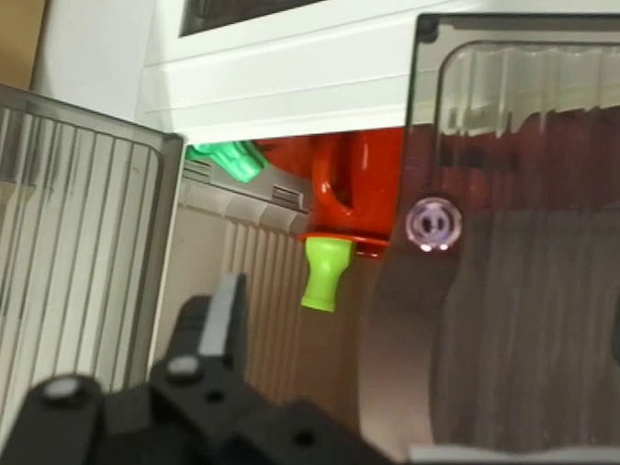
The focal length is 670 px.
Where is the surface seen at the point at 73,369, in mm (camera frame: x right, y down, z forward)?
(-133, 77, 377)

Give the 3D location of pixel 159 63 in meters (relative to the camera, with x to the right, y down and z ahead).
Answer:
(-0.090, -0.101, 0.400)

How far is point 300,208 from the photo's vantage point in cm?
54.5

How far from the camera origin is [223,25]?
36.4 cm

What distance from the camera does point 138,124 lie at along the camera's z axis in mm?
389

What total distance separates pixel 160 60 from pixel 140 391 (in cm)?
31.7

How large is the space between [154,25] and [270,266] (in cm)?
20.7

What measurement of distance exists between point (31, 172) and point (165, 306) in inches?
5.50

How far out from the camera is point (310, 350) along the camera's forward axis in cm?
56.6

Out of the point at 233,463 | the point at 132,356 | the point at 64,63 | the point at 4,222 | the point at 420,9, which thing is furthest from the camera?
the point at 64,63

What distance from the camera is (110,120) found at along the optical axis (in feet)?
1.247

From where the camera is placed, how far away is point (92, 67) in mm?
1145

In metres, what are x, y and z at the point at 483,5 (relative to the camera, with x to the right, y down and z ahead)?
(0.068, -0.089, 0.263)

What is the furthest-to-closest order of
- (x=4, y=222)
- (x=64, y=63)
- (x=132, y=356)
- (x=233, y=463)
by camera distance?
(x=64, y=63), (x=132, y=356), (x=4, y=222), (x=233, y=463)

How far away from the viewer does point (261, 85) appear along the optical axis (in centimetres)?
34.2

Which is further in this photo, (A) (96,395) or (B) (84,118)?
(B) (84,118)

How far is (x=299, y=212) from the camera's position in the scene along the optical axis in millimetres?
546

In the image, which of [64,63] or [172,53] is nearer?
[172,53]

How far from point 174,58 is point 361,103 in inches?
5.66

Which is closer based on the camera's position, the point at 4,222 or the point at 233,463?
the point at 233,463

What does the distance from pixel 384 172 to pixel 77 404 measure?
1.040 ft

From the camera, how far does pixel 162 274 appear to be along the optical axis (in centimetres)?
40.6

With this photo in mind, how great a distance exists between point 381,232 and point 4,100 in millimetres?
216
